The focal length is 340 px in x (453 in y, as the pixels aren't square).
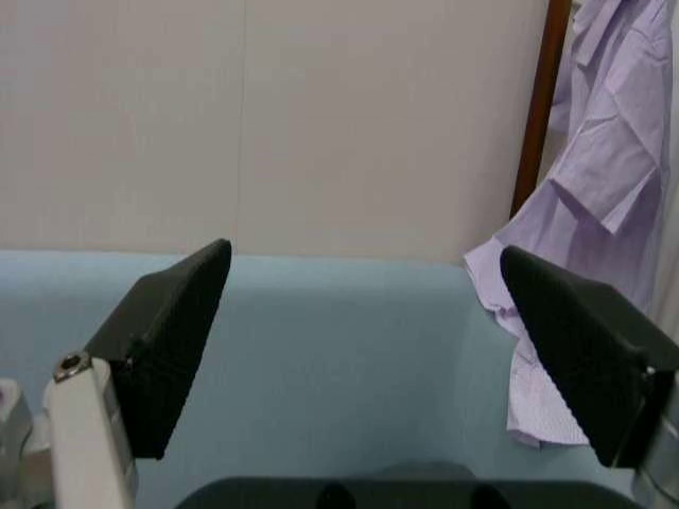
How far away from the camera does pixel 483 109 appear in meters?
0.835

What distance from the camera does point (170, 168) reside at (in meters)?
0.647

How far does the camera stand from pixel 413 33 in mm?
736

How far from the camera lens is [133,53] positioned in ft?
1.922

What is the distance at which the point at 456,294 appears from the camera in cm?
84.2

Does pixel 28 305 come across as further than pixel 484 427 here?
No

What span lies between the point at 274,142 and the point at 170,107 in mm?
193

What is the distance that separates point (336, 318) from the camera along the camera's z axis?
29.20 inches

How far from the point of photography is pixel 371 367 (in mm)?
798

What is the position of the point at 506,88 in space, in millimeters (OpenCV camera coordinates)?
(417, -311, 842)

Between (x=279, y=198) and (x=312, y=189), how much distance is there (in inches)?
2.86

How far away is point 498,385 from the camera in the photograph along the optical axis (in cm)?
79.7

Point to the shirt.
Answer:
[605,180]

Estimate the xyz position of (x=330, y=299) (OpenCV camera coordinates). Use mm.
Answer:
(-14, 67, 727)

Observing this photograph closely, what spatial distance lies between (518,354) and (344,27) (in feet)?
2.103

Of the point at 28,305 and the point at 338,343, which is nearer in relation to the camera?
the point at 28,305

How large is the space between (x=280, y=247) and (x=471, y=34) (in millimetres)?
563
